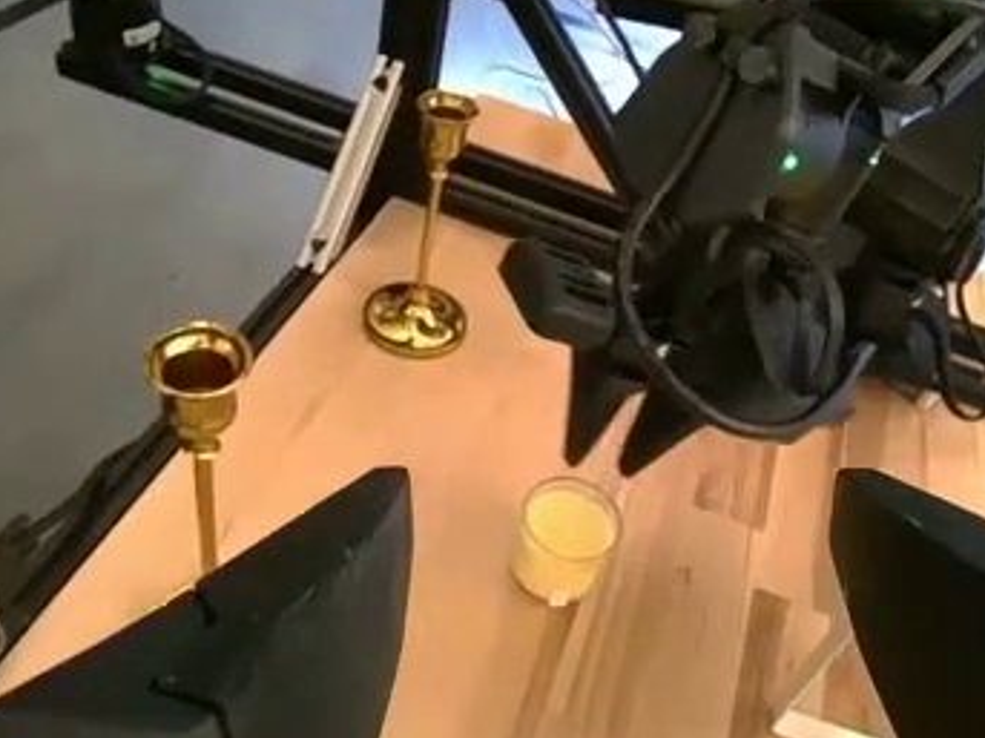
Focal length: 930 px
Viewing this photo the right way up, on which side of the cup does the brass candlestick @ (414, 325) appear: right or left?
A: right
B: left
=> B: left
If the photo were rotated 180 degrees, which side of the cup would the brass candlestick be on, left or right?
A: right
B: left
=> A: right
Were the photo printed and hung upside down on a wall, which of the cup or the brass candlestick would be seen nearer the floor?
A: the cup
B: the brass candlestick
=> B: the brass candlestick
